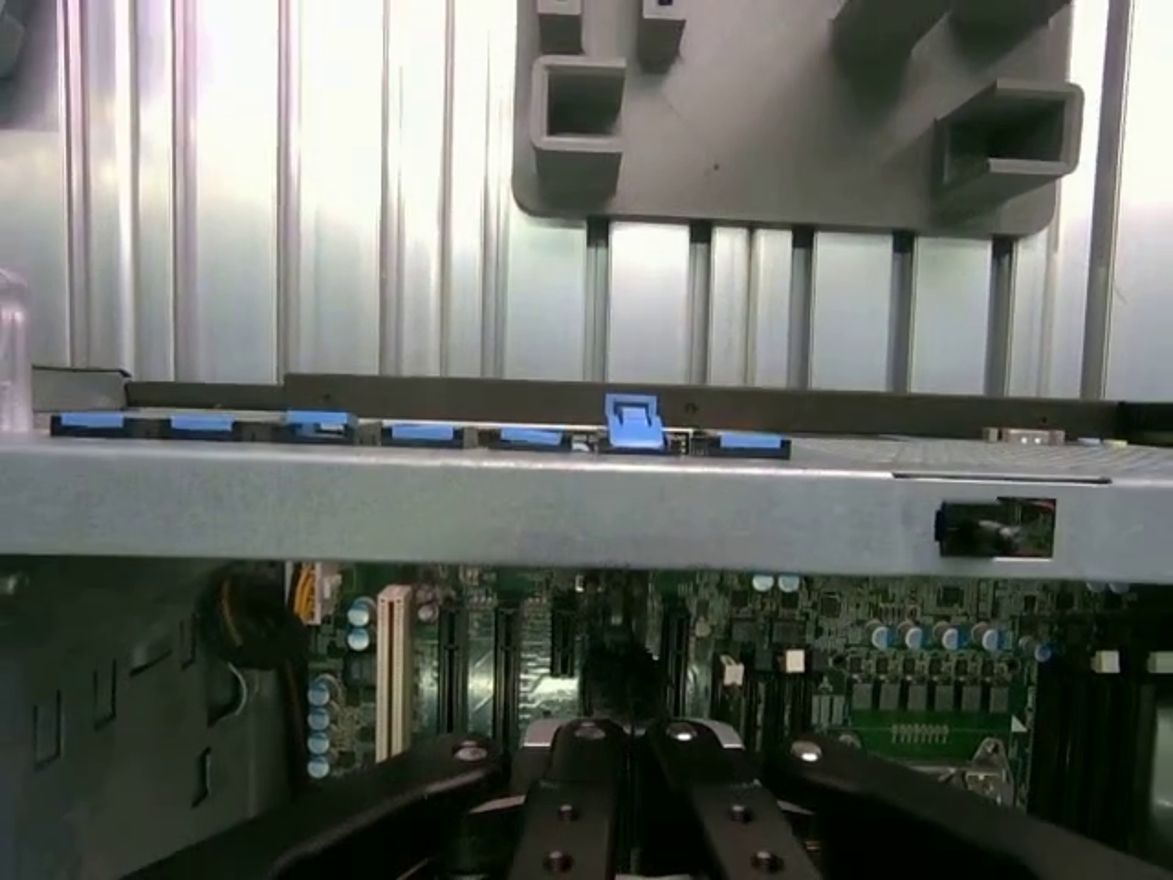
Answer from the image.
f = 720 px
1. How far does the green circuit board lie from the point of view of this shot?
27.0 cm
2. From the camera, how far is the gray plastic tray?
27.2 cm
